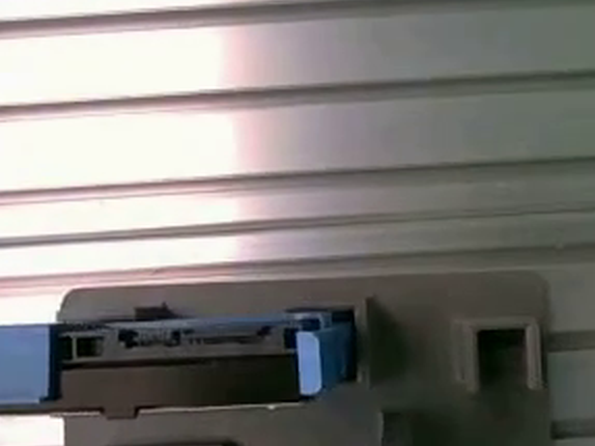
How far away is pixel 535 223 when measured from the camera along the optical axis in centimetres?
36.6

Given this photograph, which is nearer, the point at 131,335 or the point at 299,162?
the point at 131,335

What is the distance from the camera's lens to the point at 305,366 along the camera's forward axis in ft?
0.692

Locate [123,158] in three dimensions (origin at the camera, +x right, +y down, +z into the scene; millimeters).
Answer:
(-79, -29, 392)

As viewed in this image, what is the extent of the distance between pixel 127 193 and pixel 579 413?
229mm

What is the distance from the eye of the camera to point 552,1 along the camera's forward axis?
372mm

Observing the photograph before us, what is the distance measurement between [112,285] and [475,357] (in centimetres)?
17.0

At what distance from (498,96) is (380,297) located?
10.7cm

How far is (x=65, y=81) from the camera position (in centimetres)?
39.8

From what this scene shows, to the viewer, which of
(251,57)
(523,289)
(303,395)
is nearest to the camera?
(303,395)

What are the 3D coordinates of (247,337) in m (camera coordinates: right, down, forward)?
(-0.013, 0.031, 0.223)

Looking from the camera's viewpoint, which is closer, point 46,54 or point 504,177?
point 504,177

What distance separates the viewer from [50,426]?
0.383m

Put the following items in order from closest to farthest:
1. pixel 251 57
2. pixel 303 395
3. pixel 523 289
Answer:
pixel 303 395, pixel 523 289, pixel 251 57

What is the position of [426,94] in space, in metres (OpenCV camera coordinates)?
(0.059, -0.059, 0.376)

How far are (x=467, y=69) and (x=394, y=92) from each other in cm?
3.5

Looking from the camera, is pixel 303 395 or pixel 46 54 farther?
pixel 46 54

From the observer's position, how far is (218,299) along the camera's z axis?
0.374 meters

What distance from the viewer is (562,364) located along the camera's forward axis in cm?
35.9

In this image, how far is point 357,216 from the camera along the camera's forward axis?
0.376m

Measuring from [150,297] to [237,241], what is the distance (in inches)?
1.81

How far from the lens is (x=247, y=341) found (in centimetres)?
22.3
